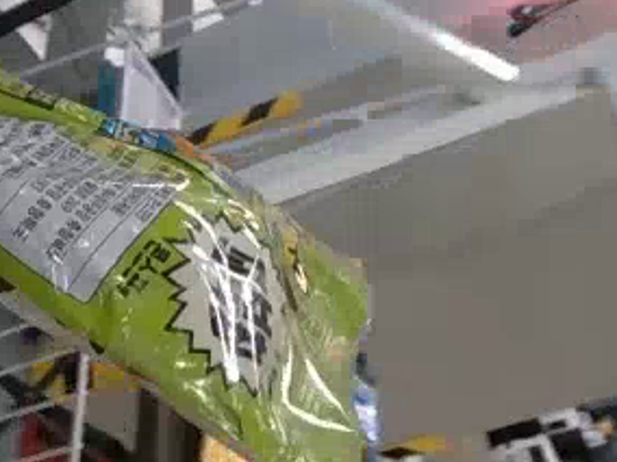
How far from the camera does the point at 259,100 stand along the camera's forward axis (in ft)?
7.456

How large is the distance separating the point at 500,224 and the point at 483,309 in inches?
9.56

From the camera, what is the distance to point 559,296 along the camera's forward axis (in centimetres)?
194.2

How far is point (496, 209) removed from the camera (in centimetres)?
181.4

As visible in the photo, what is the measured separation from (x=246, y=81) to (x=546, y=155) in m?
0.926

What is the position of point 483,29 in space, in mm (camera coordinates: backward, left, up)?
(-1942, -384, 452)

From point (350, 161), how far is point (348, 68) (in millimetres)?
1811

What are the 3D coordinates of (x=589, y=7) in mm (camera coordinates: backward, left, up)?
(-1836, -580, 469)

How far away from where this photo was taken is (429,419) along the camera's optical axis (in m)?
2.271

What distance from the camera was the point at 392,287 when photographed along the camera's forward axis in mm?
1936

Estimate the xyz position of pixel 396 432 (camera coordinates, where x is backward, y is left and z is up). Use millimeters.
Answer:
(-2317, -223, -527)

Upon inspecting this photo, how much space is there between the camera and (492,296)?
194.5cm

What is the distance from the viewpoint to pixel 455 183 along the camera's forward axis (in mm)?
1809

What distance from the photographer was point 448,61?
35.8 centimetres

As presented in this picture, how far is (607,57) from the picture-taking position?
0.365m
